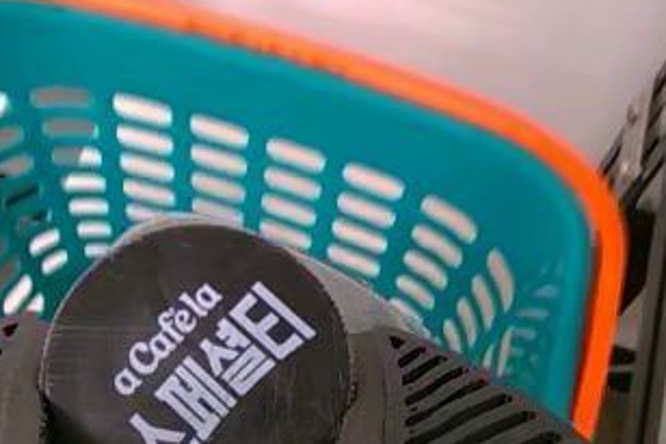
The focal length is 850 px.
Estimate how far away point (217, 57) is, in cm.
32.2
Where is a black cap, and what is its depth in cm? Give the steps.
Pixel: (197, 373)
Endpoints: (51, 334), (341, 420)
Size in the image = sqrt((341 - 51)**2 + (420 - 334)**2) = 302 px
Physical size ~ 3.8 cm
Depth = focal length * physical size / size in the image = 850 * 3.8 / 302 = 10.7 cm
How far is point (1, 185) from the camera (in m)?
0.377
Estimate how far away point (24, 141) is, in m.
0.371
